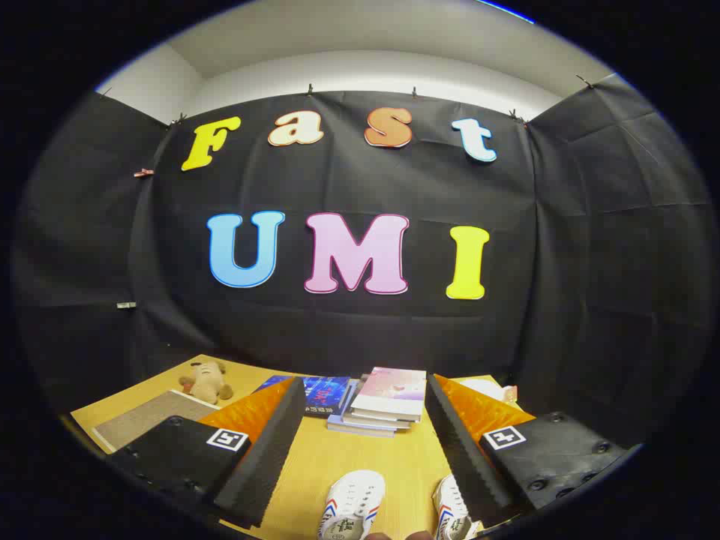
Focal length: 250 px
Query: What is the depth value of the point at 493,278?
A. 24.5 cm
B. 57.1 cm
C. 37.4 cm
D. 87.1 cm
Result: D
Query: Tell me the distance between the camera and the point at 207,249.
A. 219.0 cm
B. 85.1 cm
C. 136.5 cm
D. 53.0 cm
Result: B
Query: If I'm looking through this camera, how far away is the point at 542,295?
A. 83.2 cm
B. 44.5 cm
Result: A
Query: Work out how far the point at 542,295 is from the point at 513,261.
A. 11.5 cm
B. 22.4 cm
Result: B
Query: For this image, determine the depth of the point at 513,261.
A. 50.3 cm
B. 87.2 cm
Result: B
